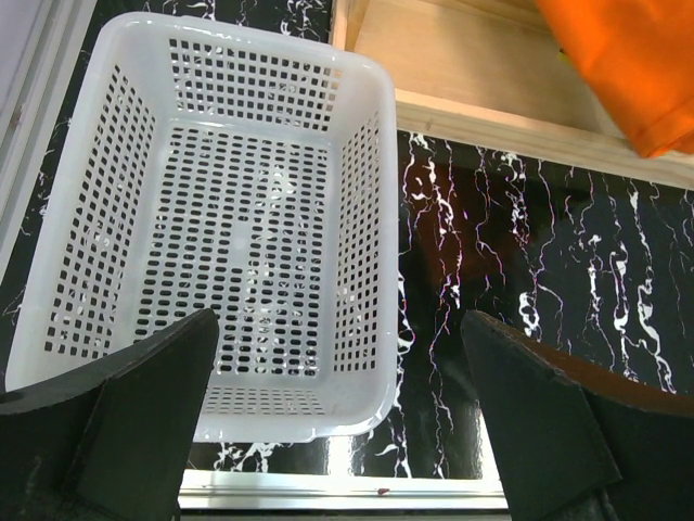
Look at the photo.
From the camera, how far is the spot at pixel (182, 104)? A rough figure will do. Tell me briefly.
The camera is separated from the spot at pixel (182, 104) by 44 centimeters.
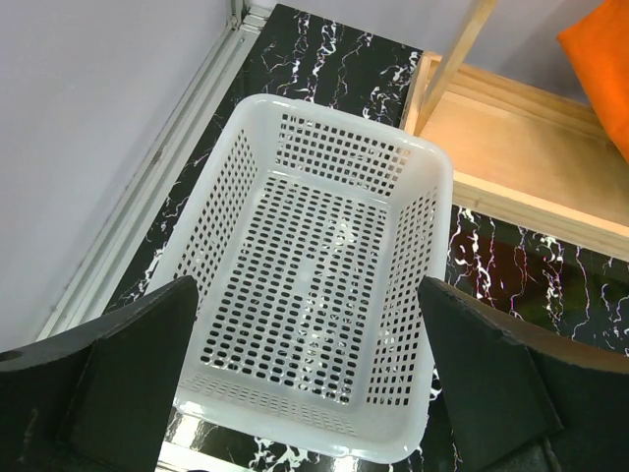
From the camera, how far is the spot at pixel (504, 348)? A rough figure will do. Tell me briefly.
The camera is separated from the spot at pixel (504, 348) by 9 centimeters.
